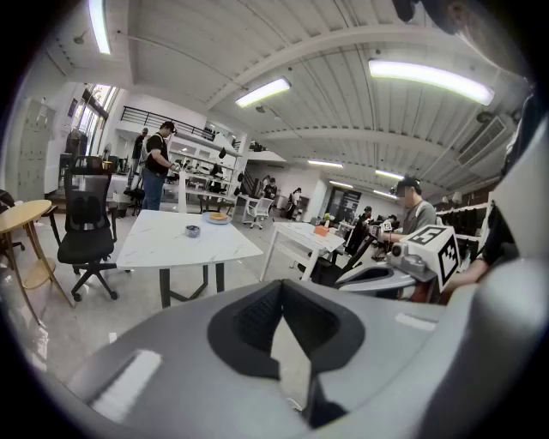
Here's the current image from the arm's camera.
Give me the range from the camera to the spot at pixel 265,99. Use feet. Tell me briefly.
It's 6.9 feet away.
Is the spot at pixel 256,211 less than 7 feet away from where the picture was taken? Reply YES or NO.
NO.
What's nearer the camera in this picture, the spot at pixel 288,260 or the spot at pixel 383,266? Tell me briefly.
It looks like the spot at pixel 383,266 is nearer.
